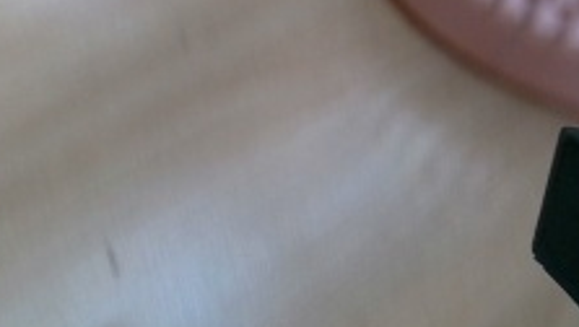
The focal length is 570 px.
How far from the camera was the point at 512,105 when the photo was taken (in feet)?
0.634

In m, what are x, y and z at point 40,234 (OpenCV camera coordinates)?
(-0.072, 0.021, 0.156)

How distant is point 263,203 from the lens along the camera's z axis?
0.168 meters

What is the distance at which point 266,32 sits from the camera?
197 mm

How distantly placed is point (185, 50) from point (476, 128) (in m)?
0.099

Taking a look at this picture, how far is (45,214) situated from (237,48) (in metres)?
0.084

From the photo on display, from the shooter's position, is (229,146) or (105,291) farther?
(229,146)

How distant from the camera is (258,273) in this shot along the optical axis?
0.159 m

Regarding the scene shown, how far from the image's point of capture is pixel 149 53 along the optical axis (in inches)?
7.41

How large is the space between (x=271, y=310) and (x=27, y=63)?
0.115m

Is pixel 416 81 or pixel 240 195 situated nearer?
pixel 240 195

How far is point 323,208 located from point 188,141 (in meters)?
0.047

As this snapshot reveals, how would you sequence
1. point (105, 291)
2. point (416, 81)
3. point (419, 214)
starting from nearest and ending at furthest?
point (105, 291)
point (419, 214)
point (416, 81)

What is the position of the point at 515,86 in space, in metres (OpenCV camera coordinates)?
(0.074, -0.026, 0.197)

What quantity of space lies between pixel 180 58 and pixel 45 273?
0.271 ft

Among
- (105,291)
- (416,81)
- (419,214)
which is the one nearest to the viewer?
(105,291)

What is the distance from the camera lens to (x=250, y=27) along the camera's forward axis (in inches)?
7.77

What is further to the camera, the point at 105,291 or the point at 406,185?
the point at 406,185

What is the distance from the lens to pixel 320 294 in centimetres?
15.8

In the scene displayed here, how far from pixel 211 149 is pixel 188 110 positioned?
0.016 metres

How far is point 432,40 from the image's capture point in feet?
0.665

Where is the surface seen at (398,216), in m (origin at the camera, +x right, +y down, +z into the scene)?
(0.031, 0.016, 0.171)

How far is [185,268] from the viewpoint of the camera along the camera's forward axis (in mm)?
157
